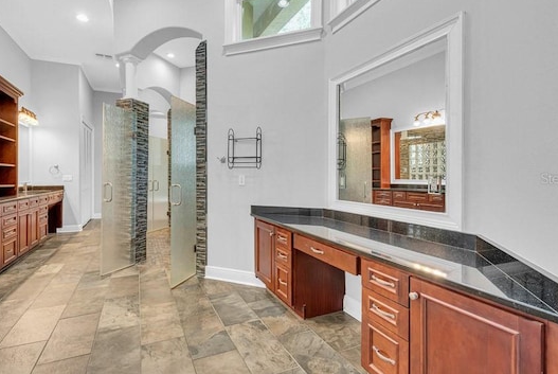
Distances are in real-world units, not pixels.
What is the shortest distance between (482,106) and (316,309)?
1893 mm

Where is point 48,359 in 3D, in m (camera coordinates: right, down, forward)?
(-1.47, 1.10, 1.89)

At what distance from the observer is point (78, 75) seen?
583cm

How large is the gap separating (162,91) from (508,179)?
5.59 metres

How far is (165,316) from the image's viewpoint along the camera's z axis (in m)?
2.52

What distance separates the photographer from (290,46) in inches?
118

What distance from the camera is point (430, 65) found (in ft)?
6.21

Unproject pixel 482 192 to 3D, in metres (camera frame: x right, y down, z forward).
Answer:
(1.03, 0.02, 1.59)

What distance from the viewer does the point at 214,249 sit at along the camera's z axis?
3.41 m

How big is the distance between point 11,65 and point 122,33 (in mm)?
2634

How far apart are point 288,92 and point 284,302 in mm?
1985

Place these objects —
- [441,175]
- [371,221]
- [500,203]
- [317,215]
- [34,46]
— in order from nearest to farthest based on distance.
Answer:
[500,203] → [441,175] → [371,221] → [317,215] → [34,46]

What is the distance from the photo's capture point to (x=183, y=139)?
3.40 meters

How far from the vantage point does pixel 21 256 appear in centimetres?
406

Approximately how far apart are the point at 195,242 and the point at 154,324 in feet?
4.19

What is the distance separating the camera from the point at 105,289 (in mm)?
3064

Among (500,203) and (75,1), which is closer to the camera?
(500,203)

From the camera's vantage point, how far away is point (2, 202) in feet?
11.1

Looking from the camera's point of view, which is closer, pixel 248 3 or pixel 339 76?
pixel 339 76

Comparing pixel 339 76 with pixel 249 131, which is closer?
pixel 339 76

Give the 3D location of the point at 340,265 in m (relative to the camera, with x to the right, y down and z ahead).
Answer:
(0.38, 0.49, 1.93)

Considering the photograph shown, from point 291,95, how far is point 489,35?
178cm

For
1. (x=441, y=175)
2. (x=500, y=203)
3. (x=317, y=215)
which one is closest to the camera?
(x=500, y=203)
